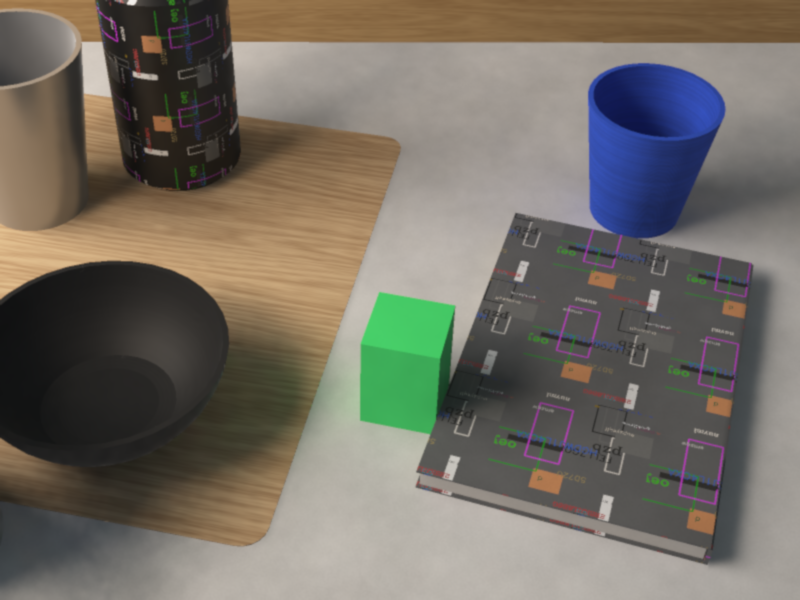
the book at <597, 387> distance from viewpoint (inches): 23.5
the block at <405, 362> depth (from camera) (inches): 21.9
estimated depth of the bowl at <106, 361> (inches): 24.1
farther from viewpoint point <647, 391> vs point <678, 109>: point <678, 109>
